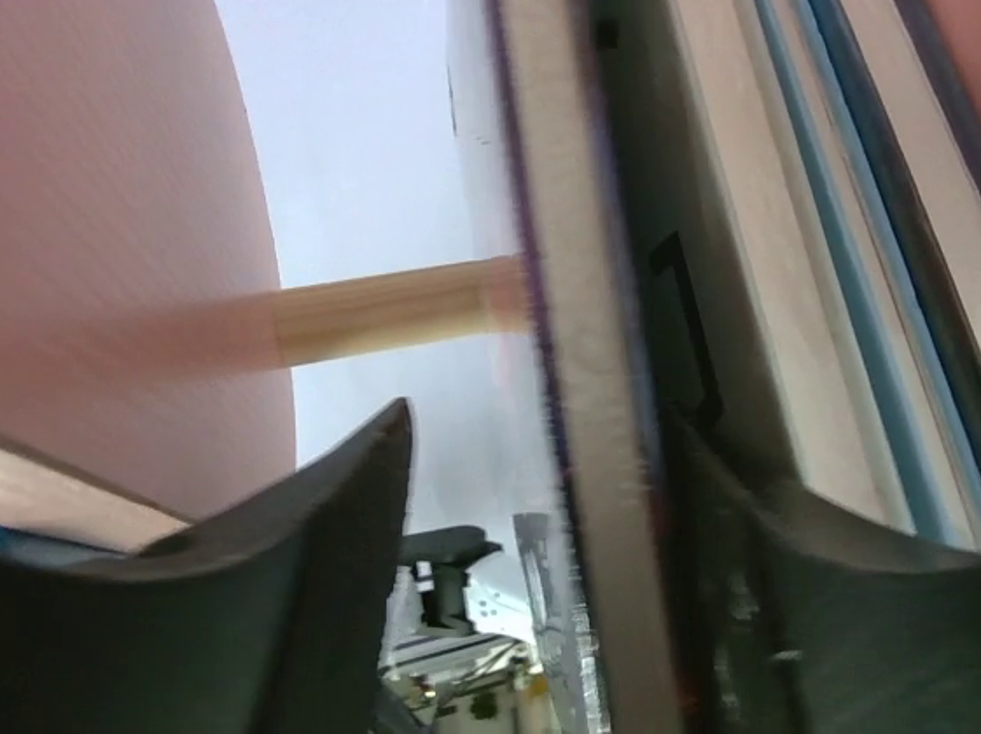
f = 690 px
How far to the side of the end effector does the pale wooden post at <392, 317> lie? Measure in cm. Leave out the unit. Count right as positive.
-5.5
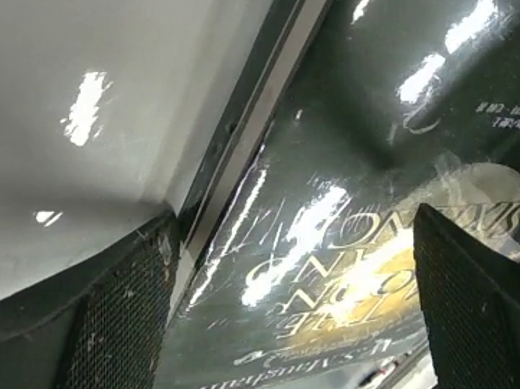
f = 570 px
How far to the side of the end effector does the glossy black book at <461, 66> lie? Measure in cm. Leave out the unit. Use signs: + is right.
4.0
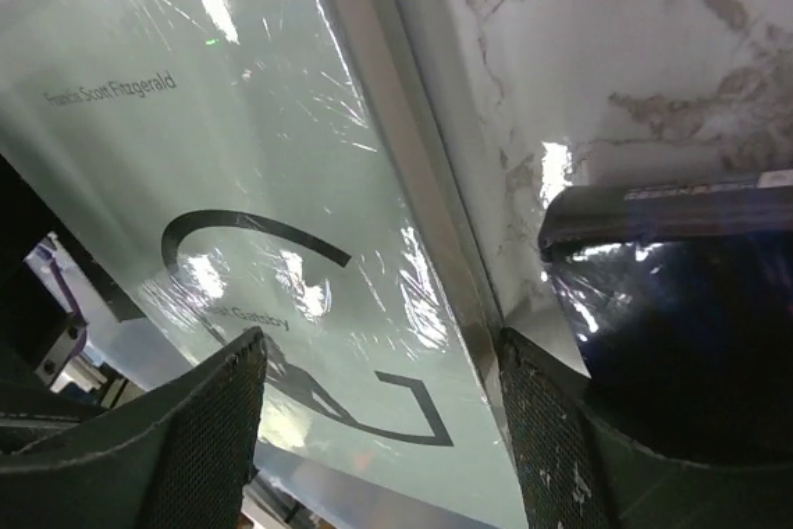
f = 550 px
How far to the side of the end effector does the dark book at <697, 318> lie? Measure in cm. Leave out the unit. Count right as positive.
4.6
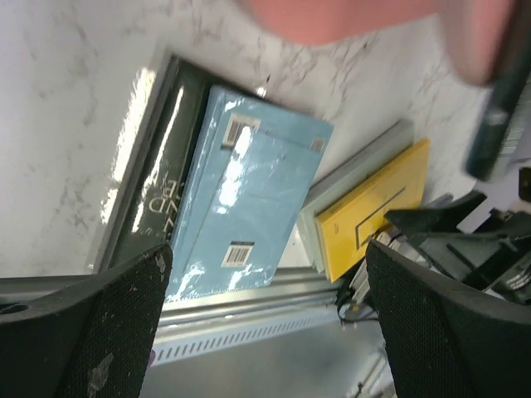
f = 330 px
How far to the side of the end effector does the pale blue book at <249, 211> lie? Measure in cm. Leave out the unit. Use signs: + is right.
-1.9
